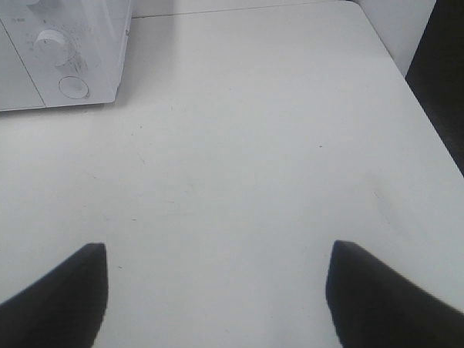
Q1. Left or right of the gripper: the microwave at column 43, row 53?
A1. left

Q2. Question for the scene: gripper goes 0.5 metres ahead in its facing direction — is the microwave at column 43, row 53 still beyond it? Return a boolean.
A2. false

